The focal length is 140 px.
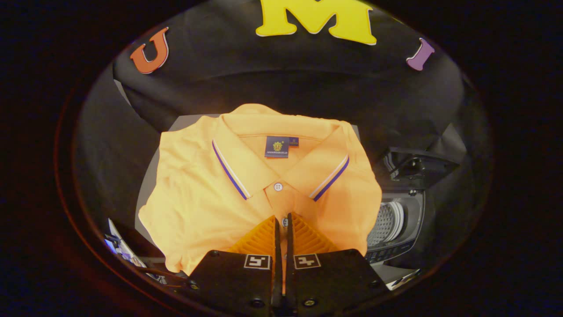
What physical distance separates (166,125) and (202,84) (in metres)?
0.452

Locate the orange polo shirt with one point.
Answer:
(264,185)

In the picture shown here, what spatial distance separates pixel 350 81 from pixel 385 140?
1.665 ft

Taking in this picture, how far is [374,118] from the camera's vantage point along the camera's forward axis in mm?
553

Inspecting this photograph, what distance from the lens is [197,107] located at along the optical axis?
51.2 centimetres

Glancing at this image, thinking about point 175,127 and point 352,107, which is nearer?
point 175,127

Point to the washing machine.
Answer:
[402, 229]

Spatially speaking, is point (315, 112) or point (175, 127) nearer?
point (175, 127)

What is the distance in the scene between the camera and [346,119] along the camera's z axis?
1.934ft

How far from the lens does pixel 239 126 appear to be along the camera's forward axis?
0.203 meters

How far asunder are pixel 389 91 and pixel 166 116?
106.4cm

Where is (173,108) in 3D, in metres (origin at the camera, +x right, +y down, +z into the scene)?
(-0.544, -0.312, 0.496)

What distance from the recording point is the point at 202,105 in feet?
1.661

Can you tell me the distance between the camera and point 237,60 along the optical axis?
318 mm

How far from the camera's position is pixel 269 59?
0.323 meters

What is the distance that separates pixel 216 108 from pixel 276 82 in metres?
0.298

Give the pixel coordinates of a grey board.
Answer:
[147, 185]

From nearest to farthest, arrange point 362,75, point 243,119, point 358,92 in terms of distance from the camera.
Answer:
point 243,119 → point 362,75 → point 358,92

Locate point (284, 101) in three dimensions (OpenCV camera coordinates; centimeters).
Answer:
(-0.2, -27.6, 50.7)

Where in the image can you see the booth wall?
(264,79)

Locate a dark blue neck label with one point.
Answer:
(277,146)

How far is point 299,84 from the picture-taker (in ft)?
1.397
